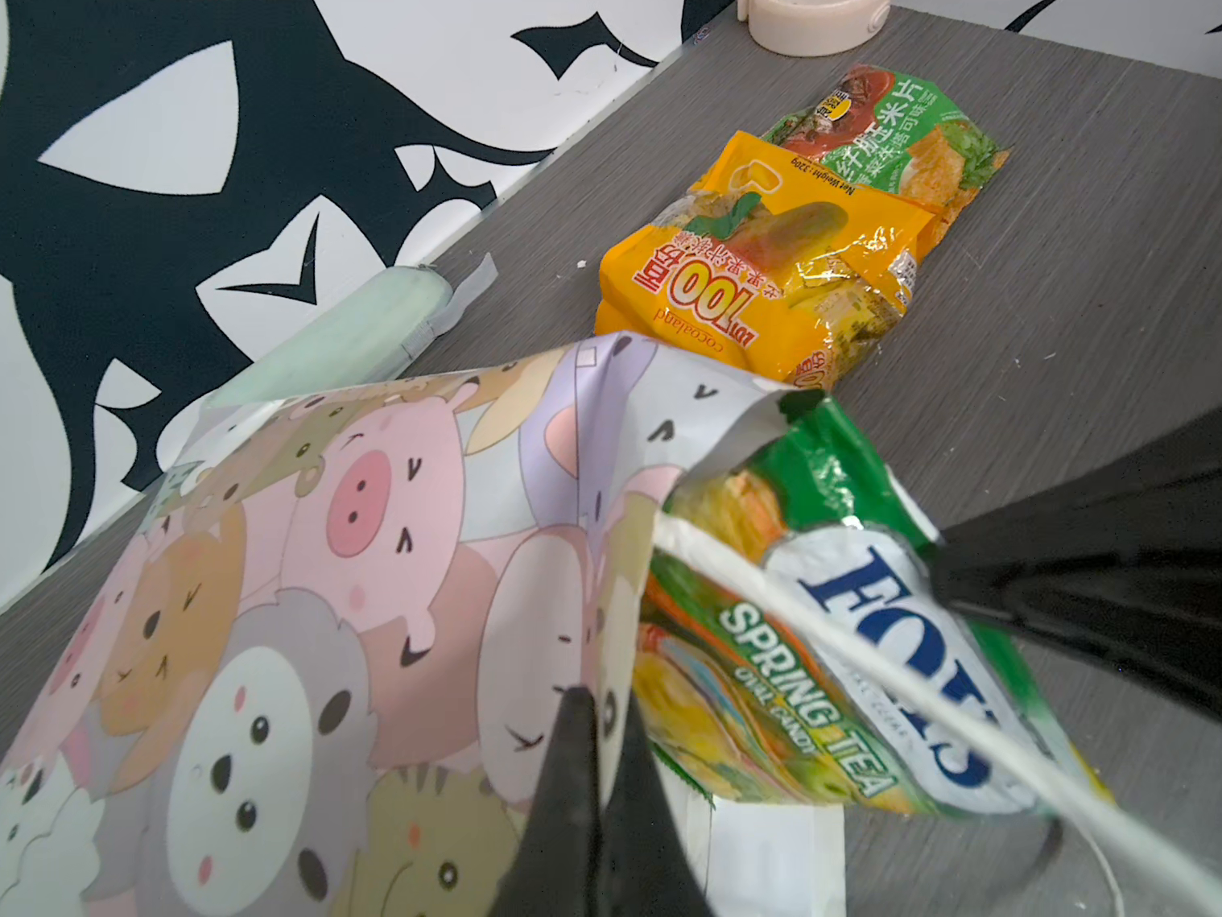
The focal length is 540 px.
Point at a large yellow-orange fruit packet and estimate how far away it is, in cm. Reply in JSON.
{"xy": [769, 274], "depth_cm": 30.0}
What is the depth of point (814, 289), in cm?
29.9
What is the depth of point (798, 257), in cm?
30.2
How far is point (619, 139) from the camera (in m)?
0.477
